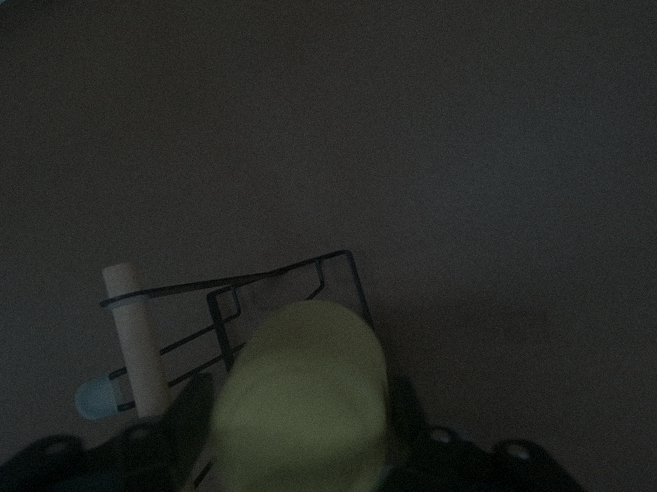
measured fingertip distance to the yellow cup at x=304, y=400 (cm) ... 4
